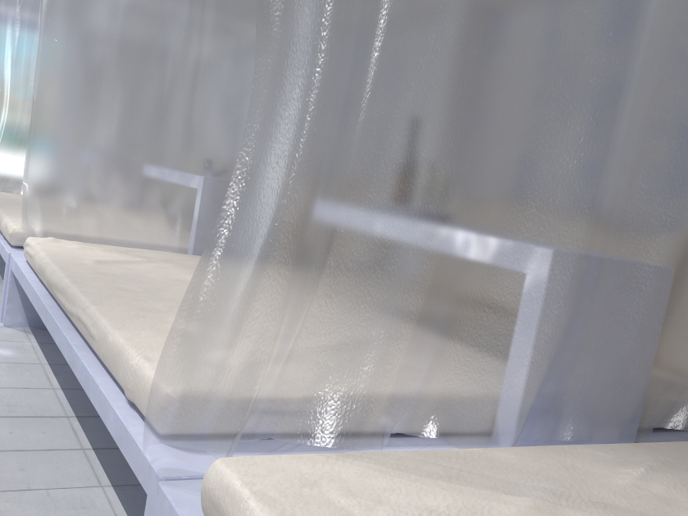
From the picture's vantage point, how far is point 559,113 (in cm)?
141

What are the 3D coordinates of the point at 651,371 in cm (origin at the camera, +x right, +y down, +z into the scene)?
(70, 26, 168)

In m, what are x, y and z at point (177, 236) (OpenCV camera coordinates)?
(-0.76, -0.10, 3.32)

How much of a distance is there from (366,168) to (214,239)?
0.28 metres

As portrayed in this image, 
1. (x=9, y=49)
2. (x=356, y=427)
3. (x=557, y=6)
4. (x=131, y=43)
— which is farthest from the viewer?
(x=9, y=49)

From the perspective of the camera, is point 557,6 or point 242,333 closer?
point 242,333

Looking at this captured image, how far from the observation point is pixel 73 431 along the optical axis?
201cm

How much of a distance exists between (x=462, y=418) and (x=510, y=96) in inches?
24.4

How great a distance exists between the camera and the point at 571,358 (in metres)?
1.58

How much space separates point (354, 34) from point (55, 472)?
1269 mm

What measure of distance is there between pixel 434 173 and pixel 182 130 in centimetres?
226

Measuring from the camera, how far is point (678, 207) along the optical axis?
64.4 inches

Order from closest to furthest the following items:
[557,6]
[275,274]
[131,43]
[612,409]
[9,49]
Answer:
[275,274] < [557,6] < [612,409] < [131,43] < [9,49]

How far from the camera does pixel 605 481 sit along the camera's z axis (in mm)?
1163

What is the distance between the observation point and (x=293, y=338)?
1213 millimetres

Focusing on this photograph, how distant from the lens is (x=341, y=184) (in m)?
1.21

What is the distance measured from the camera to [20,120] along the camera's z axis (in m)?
4.95

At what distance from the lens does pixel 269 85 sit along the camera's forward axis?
1.17 metres

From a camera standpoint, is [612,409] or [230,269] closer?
[230,269]

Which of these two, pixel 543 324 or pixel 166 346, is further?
pixel 543 324

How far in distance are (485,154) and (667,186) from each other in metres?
0.54

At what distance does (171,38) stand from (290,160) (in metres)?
2.34

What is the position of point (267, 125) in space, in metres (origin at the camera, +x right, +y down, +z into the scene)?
(-0.12, -0.21, 1.17)
